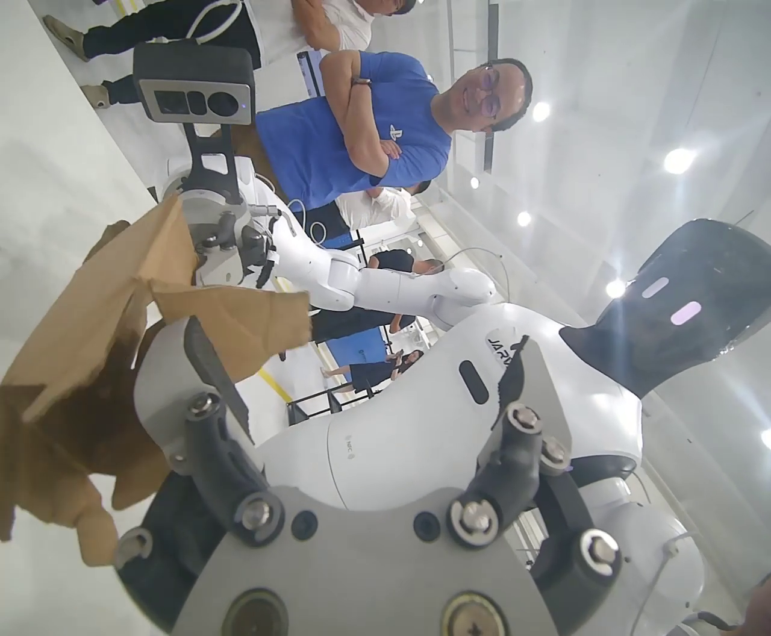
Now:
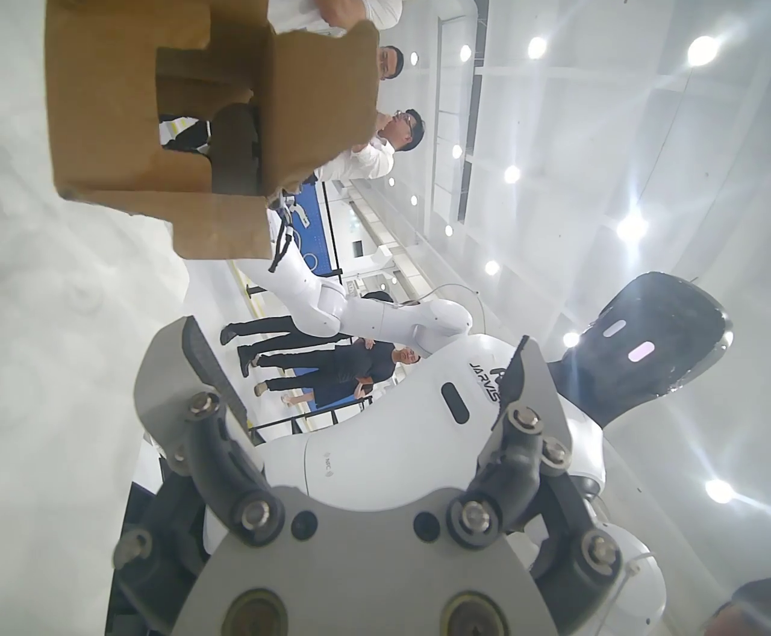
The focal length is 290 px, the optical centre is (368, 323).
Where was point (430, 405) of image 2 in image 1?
[447, 385]
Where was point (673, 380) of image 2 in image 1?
[722, 343]
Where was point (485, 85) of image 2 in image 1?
[503, 14]
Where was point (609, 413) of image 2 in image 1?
[649, 382]
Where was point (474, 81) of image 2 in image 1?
[490, 12]
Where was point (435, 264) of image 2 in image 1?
[462, 222]
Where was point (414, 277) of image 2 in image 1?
[441, 238]
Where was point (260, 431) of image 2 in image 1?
[300, 405]
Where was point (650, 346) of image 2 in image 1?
[696, 306]
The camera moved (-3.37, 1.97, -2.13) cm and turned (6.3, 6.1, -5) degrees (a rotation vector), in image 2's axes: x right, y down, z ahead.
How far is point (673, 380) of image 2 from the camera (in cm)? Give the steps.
Match in image 1: (722, 343)
Lens distortion: too large to triangulate
Depth by eye ≈ 39.1 cm
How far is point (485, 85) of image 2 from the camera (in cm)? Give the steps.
Match in image 1: (503, 14)
Lens distortion: too large to triangulate
Depth by eye ≈ 362.9 cm
